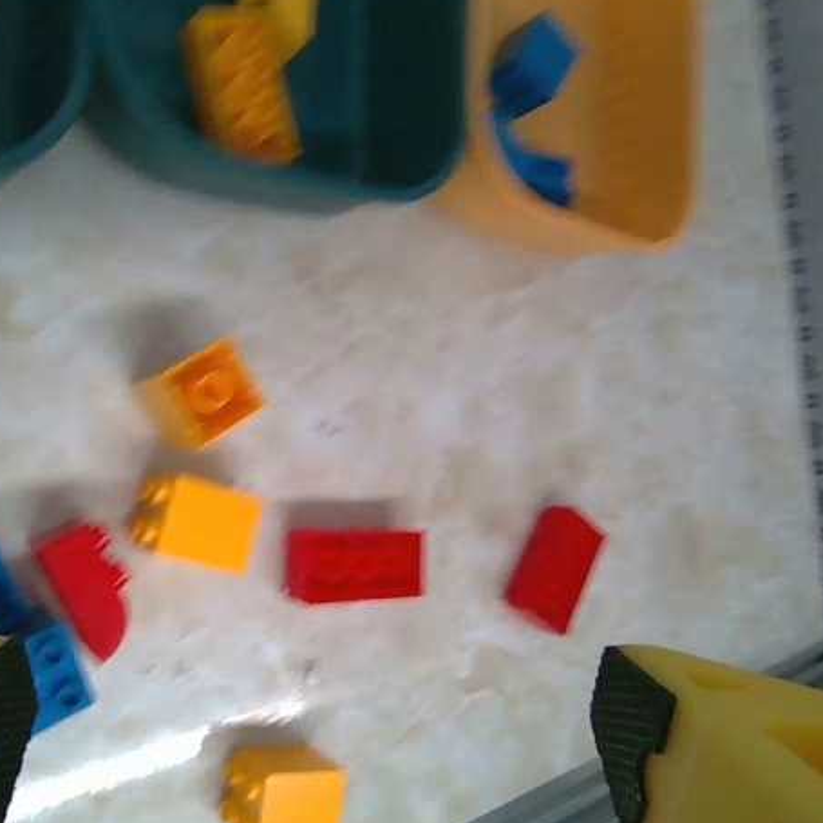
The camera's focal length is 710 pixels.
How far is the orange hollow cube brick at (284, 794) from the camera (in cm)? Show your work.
Physical span ~ 5.0 cm
Edges: (225, 794), (342, 794)
Span in the image = 342 - 225 = 117 px
Depth = focal length * physical span / span in the image = 710 * 5.0 / 117 = 30.3 cm
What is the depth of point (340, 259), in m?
0.35
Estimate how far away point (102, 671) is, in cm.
28.4
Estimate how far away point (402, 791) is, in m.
0.35
